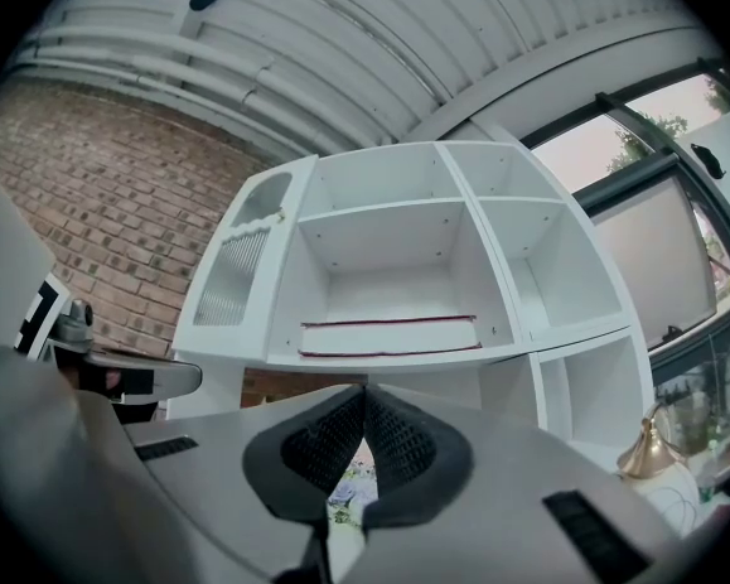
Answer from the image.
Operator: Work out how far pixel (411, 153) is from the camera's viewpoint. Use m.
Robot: Around 0.549 metres.
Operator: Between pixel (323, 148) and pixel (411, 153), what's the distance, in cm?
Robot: I'd say 79.0 centimetres.
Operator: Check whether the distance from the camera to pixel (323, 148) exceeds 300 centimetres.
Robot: no
